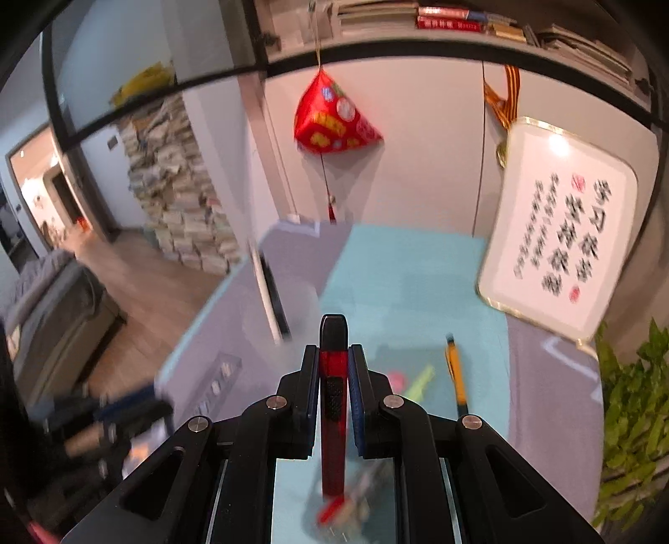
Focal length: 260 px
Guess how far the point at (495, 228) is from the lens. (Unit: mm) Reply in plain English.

The depth of the point at (495, 228) is 264 mm.

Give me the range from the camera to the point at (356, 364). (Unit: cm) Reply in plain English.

The point at (356, 364) has a depth from the camera of 10.2 cm.

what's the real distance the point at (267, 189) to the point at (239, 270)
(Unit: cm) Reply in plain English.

The real-world distance between the point at (267, 189) and the point at (239, 270) is approximately 34.4 cm.

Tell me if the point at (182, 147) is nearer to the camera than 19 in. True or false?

False

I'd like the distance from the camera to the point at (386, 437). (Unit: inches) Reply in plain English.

From the lens, the point at (386, 437) is about 2.7 in away.

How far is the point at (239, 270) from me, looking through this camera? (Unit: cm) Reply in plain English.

The camera sees the point at (239, 270) at a depth of 42.9 cm.

